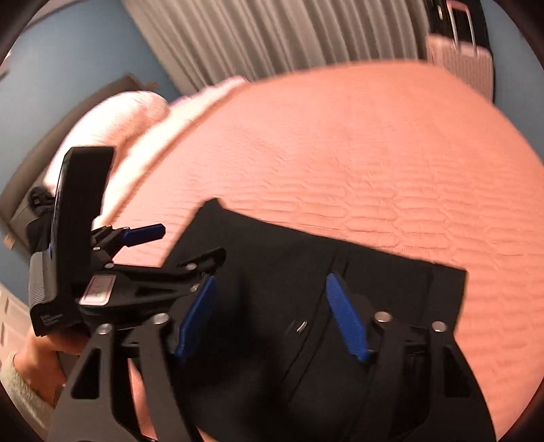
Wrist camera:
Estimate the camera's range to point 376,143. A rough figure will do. 287mm.
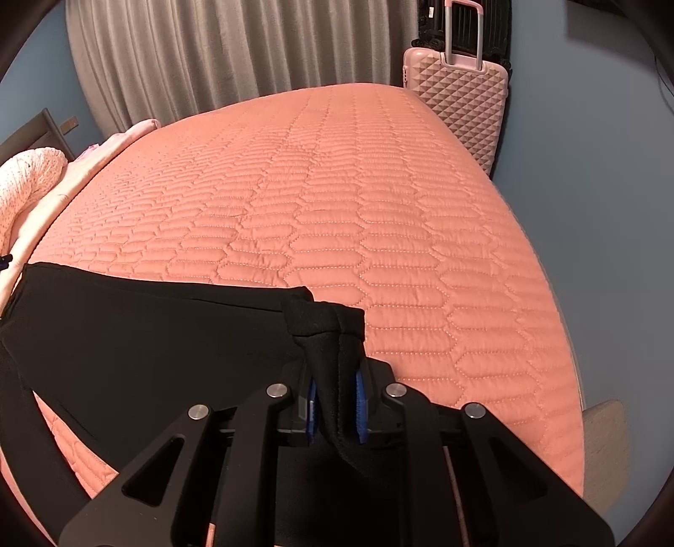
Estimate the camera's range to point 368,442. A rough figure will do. 69mm.
